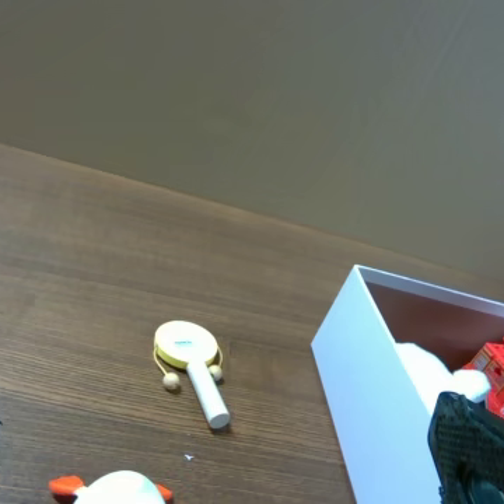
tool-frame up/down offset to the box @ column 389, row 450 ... down: 14.9 cm
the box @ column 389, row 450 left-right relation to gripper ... right
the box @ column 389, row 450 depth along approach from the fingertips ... 11.7 cm
